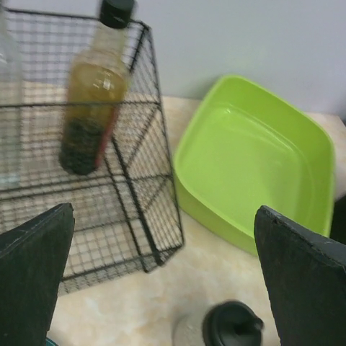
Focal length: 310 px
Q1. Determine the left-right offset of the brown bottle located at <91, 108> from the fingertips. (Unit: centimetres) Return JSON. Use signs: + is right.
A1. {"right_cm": -7.5}

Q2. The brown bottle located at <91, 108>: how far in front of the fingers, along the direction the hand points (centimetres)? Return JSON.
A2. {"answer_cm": 18.9}

